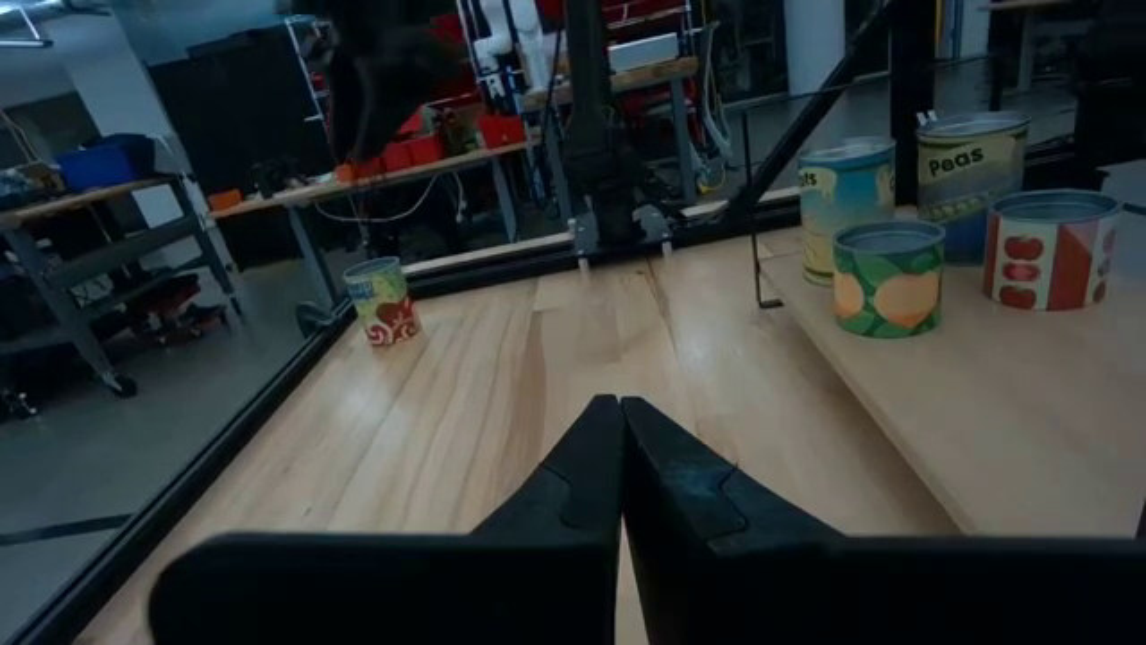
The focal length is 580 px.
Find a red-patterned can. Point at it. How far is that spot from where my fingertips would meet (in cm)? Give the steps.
Where the fingertips would meet: at (631, 430), depth: about 11.0 cm
Red-patterned can: at (382, 300), depth: about 64.9 cm
Forward = object depth - fingertip depth = 64.9 - 11.0 = 53.9 cm
Right of the fingertips: about -22.9 cm
Down from the fingertips: about -5.2 cm
Total distance = sqrt(forward^2 + right^2 + down^2) = sqrt(53.9^2 + (-22.9)^2 + (-5.2)^2) = 58.8 cm
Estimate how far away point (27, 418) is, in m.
2.856
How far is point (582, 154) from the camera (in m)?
0.676
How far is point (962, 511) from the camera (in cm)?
24.1
